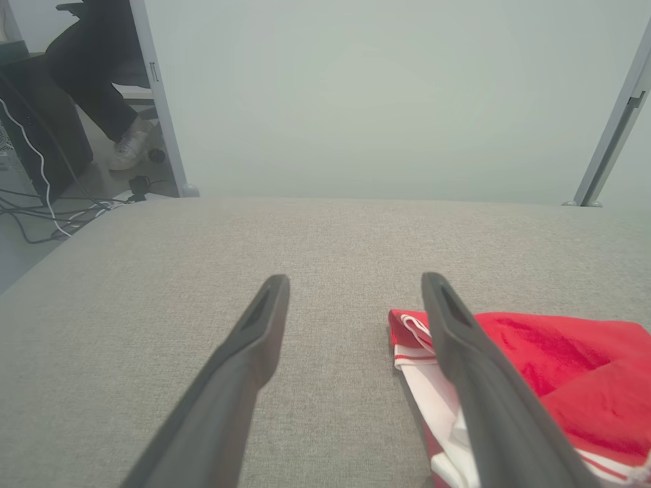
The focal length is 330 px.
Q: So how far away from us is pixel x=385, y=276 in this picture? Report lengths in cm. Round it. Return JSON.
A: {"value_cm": 33}
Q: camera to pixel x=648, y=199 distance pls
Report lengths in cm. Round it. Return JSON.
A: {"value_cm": 77}
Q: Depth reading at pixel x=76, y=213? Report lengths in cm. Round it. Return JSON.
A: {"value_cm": 133}
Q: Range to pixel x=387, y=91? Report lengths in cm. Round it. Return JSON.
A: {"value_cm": 69}
